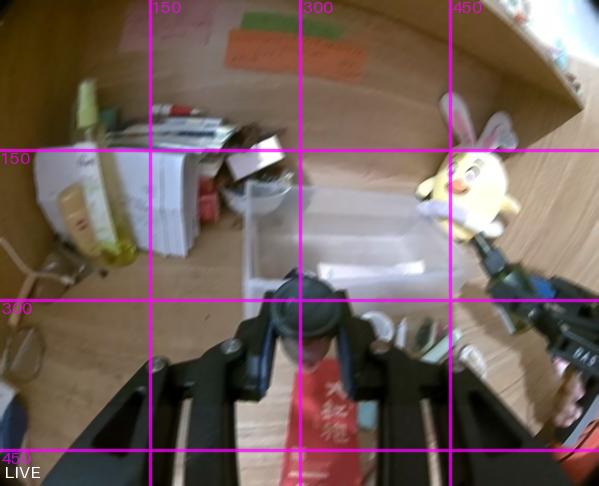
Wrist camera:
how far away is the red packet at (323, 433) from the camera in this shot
14.8 cm.
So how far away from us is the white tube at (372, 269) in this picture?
30.8 cm.
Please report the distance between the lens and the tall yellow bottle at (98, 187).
18.9 cm.
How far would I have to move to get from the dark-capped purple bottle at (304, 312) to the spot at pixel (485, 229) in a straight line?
38.3 cm.
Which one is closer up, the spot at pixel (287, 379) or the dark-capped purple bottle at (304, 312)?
The dark-capped purple bottle at (304, 312).
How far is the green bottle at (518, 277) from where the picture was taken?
13.8 cm.
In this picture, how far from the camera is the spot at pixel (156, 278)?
25.6 cm.
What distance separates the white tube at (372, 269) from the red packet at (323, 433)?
20.8 cm.
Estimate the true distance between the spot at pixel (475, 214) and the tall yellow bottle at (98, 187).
51.7 cm.
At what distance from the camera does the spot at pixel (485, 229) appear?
32.6 cm.
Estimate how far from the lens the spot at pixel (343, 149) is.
40.4 cm.
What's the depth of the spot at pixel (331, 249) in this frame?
34.3 cm.
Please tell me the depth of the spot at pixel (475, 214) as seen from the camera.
34.0 cm.
